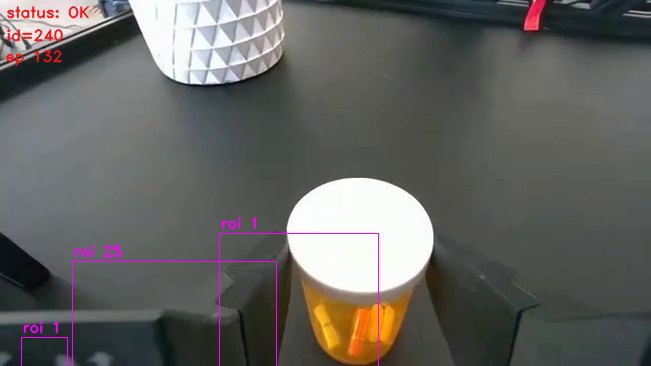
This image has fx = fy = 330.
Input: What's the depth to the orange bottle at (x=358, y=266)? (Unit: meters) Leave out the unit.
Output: 0.089
